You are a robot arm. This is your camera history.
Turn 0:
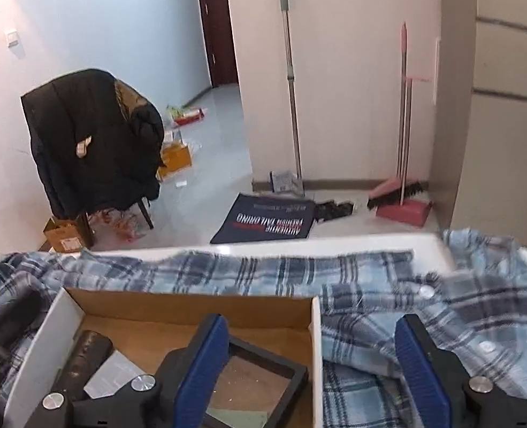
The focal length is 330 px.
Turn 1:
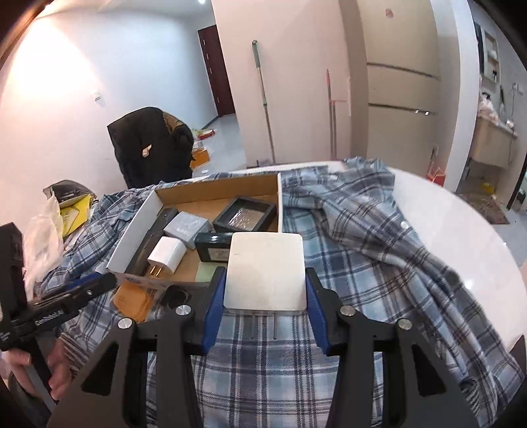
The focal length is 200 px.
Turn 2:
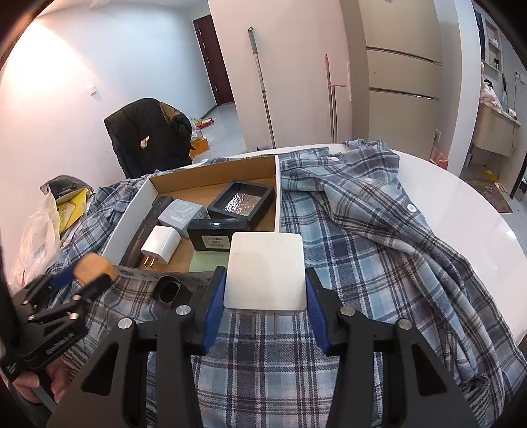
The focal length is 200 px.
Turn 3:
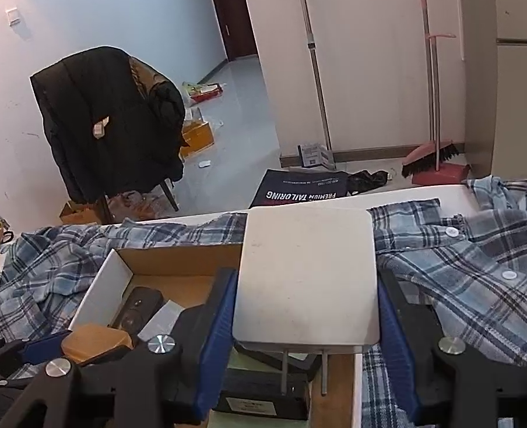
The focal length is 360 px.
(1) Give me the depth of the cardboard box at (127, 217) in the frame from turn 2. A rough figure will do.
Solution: I'd estimate 27 cm.
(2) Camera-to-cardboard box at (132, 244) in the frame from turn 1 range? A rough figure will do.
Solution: I'd estimate 28 cm.
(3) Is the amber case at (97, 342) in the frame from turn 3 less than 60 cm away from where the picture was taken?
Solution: yes
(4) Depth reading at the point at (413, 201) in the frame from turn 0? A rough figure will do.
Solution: Approximately 148 cm.
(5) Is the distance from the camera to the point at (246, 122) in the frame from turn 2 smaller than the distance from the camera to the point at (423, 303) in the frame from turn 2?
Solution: no
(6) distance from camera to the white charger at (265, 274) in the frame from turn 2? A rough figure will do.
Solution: About 11 cm.
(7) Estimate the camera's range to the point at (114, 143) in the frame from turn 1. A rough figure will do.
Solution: The depth is 115 cm.
